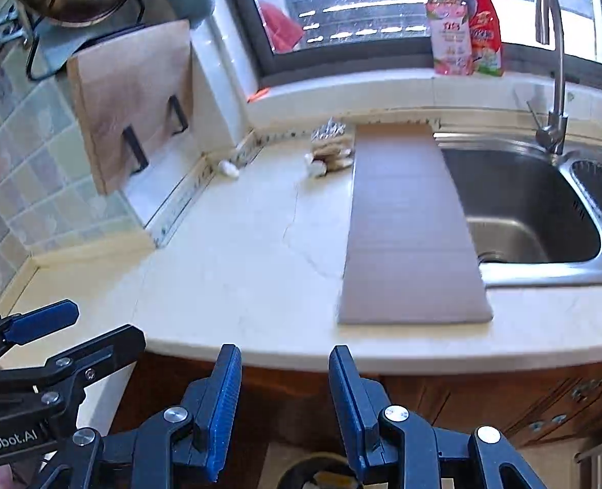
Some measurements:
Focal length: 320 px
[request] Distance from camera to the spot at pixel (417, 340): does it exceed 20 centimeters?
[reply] Yes
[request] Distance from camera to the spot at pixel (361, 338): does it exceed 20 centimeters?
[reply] Yes
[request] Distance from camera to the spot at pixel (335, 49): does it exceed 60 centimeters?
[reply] Yes
